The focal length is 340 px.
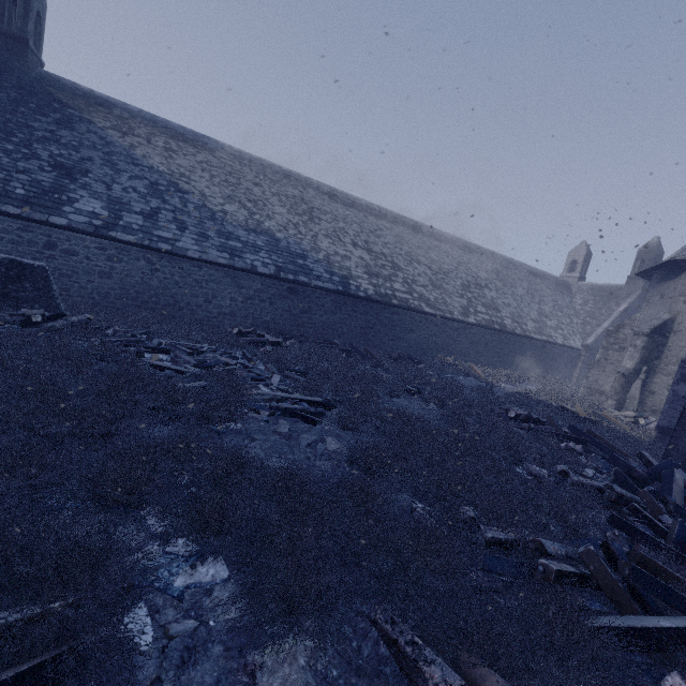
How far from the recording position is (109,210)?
12.2 m

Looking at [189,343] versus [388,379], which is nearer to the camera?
[189,343]

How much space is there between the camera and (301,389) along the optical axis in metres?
8.21

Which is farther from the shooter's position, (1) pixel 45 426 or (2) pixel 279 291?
(2) pixel 279 291

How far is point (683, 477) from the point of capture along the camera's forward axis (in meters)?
6.92

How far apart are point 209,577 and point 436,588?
2.11 metres

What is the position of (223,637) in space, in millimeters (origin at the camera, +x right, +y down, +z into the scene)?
(-872, 2146, 2502)

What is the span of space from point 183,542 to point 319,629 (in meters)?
1.42

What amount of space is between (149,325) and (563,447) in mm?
12640

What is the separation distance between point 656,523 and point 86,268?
15907mm

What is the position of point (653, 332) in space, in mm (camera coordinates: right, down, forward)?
(13033, -428, 14406)

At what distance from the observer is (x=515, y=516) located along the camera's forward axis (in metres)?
4.15

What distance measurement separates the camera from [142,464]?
12.6 ft

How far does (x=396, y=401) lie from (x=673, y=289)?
46.4 ft

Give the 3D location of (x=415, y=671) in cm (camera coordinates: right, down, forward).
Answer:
(51, 233, 244)

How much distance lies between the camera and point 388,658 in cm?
263

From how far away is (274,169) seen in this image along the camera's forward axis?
64.0ft

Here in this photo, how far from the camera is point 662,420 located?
11070 mm

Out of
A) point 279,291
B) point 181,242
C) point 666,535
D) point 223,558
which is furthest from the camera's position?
point 279,291

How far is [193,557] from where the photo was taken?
10.2 ft

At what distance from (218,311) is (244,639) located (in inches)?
500

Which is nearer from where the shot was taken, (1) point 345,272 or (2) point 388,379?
(2) point 388,379

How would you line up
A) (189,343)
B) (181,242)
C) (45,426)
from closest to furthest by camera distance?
(45,426)
(189,343)
(181,242)
